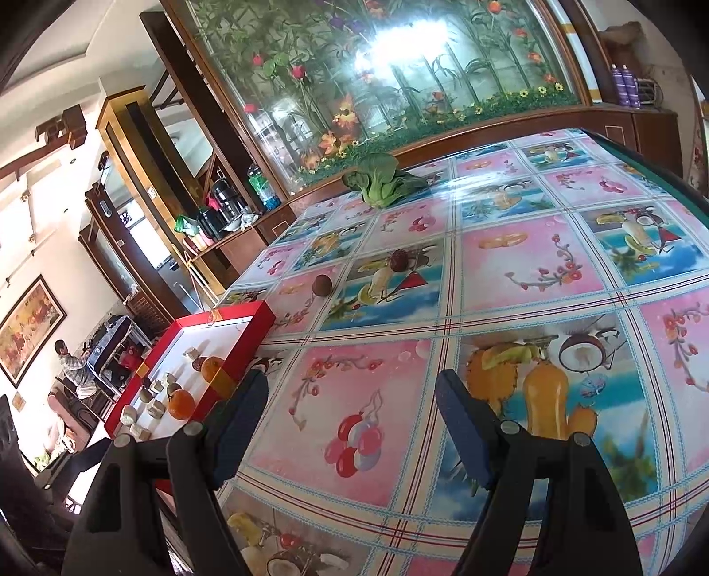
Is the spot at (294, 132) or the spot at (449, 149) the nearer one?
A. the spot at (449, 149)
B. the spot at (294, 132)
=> A
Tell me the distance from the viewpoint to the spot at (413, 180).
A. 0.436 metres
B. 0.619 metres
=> A
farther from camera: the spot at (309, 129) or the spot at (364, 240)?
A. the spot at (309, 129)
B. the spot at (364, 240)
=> A
